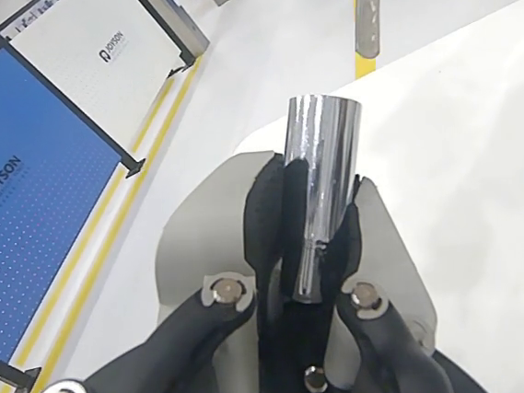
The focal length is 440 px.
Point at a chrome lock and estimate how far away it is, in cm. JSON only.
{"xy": [321, 150], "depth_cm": 10.6}
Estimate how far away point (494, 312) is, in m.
0.35
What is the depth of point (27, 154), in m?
2.41
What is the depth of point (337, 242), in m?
0.10
